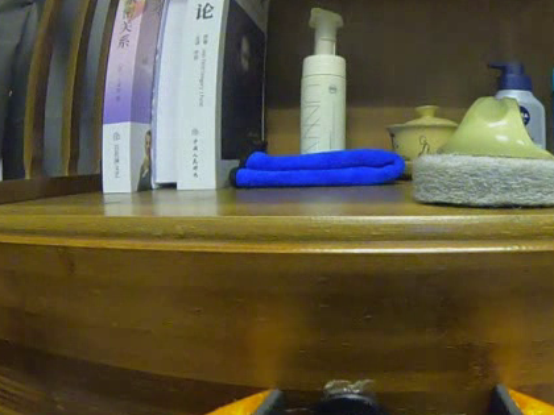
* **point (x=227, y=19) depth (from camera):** 342 millimetres.
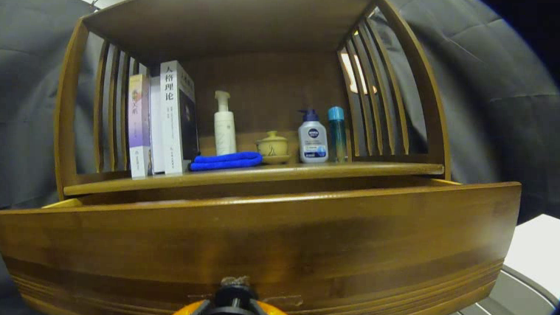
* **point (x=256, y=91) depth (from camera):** 623 millimetres.
